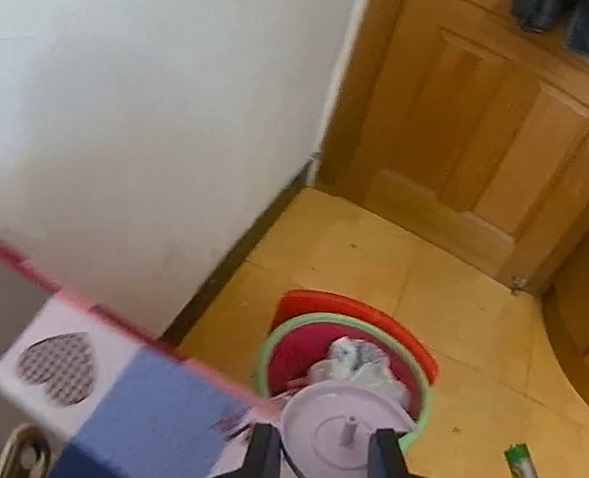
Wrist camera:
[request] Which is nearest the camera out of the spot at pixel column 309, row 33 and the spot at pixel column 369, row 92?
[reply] The spot at pixel column 309, row 33.
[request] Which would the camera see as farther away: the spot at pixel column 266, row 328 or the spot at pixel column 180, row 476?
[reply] The spot at pixel column 266, row 328.
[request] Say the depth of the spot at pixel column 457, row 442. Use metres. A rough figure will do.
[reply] 1.04 m.
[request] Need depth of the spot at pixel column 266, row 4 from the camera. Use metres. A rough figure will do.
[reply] 0.77 m.
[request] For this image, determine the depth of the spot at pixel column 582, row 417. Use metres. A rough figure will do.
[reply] 1.18 m.
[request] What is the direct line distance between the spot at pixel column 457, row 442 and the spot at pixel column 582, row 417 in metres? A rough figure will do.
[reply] 0.55 m.
